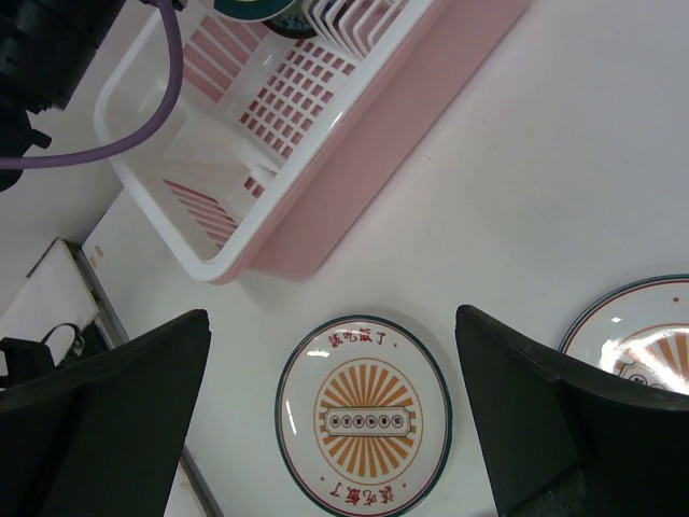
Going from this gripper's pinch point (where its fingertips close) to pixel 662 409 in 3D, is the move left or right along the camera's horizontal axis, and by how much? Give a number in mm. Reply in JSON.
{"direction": "right", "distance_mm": 47}

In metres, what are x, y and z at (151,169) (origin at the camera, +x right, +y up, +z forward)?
(-0.206, 0.097, 0.446)

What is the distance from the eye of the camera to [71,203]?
2.271 feet

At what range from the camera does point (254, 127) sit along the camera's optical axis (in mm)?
540

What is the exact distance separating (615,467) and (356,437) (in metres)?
0.359

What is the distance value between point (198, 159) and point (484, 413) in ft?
1.452

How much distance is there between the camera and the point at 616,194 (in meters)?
0.347

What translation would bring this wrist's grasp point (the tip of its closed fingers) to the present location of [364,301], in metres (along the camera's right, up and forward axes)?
(0.023, -0.020, 0.279)

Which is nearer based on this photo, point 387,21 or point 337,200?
point 337,200

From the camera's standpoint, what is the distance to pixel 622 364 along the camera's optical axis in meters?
0.312

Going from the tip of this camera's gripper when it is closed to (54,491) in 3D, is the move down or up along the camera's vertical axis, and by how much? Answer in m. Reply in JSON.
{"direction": "down", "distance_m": 0.019}

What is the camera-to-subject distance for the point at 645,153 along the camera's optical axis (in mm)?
344

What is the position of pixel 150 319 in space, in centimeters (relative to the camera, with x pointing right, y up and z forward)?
(-26.5, -7.8, 57.2)

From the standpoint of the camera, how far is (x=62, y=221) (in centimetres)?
70.2

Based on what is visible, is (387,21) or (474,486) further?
(387,21)

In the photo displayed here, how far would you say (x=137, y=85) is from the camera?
483 mm

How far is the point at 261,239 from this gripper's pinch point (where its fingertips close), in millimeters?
192

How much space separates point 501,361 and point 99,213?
0.791m

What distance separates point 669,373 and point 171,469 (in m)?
0.333

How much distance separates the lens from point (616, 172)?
35.0cm

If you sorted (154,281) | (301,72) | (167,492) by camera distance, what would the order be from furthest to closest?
(154,281)
(301,72)
(167,492)

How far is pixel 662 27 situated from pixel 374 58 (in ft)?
0.862

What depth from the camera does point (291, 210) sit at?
0.347m

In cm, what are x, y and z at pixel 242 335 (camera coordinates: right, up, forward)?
(-12.0, -8.5, 49.1)

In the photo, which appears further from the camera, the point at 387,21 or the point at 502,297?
the point at 387,21

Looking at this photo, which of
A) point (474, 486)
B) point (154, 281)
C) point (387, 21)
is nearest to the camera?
point (474, 486)

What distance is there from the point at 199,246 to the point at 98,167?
44.8 centimetres
